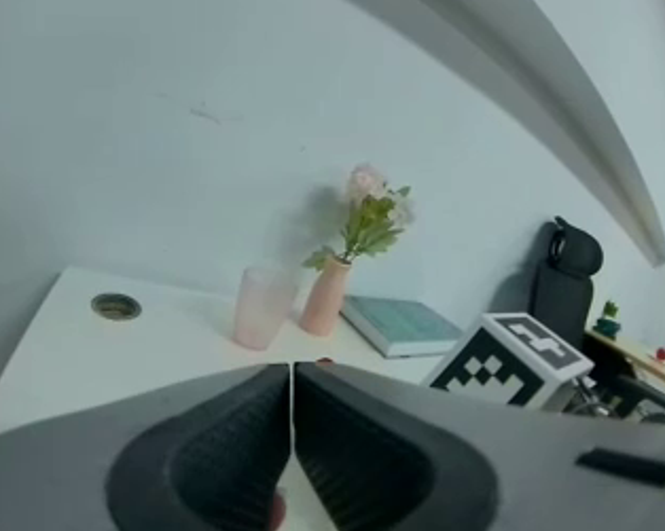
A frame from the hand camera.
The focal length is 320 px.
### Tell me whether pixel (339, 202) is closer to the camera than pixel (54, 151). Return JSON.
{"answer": false}

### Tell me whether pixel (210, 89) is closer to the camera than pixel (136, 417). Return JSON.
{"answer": false}

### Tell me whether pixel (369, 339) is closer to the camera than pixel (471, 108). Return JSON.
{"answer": true}

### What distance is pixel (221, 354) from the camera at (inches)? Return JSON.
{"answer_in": 15.5}

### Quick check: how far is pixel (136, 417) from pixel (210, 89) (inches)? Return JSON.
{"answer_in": 18.7}

